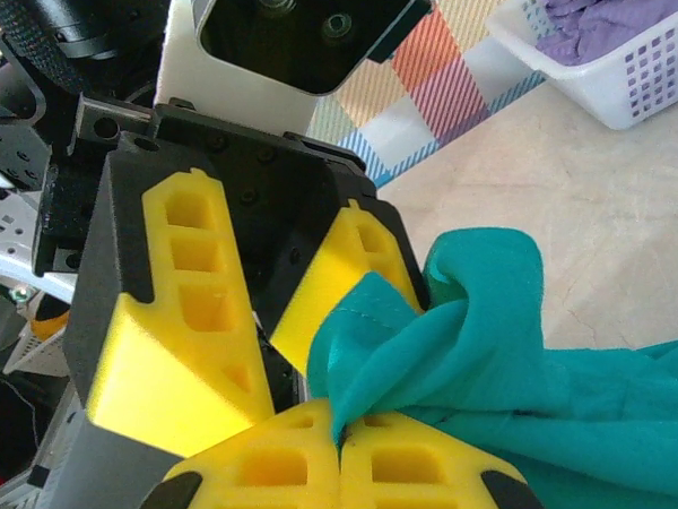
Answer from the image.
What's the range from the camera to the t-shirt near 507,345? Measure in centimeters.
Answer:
Its depth is about 9.3 cm.
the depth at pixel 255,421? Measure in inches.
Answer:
The depth is 3.1 in.
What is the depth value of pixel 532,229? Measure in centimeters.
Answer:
Somewhere near 43.4 cm.
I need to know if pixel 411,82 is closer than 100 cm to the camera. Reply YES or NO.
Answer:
YES.
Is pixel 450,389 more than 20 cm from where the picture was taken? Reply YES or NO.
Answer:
NO.
